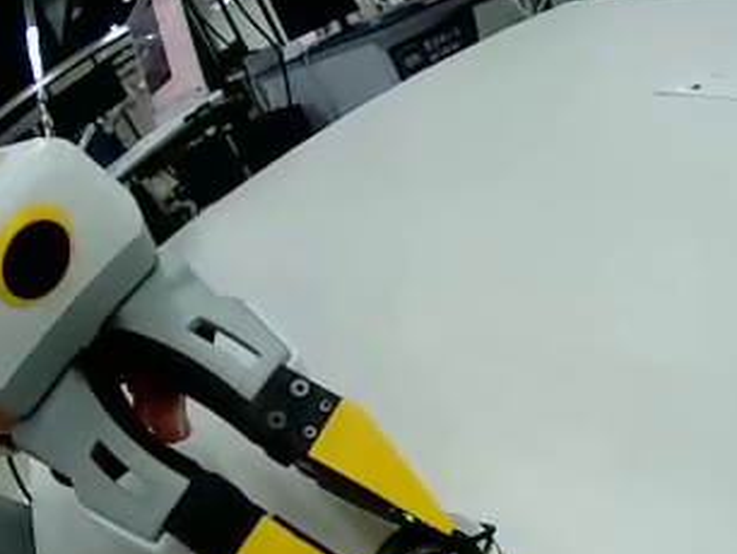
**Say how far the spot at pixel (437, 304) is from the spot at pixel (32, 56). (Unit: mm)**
5626 mm

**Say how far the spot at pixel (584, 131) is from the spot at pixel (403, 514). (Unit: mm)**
328 mm

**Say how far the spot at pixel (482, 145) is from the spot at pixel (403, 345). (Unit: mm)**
235 mm

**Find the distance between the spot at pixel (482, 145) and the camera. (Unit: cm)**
41.3 cm

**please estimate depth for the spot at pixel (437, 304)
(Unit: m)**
0.260 m

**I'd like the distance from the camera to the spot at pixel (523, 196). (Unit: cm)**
31.3 cm

